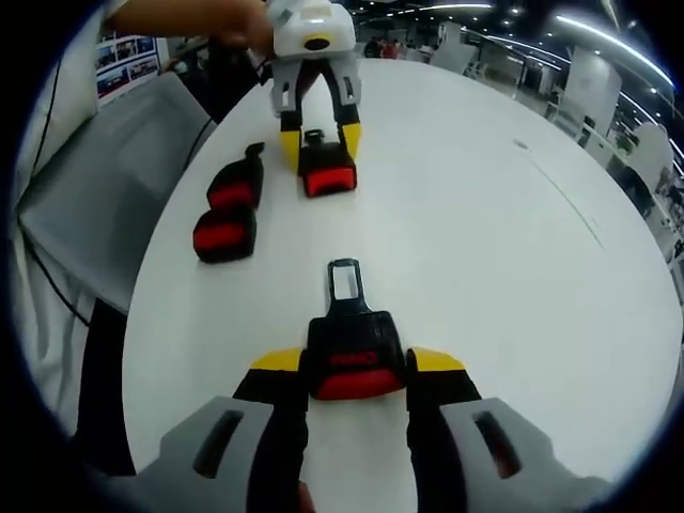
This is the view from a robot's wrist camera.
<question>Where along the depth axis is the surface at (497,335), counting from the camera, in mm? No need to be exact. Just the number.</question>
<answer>135</answer>
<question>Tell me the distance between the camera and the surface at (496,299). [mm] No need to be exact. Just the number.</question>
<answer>152</answer>
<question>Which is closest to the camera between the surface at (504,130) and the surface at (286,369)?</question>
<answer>surface at (286,369)</answer>
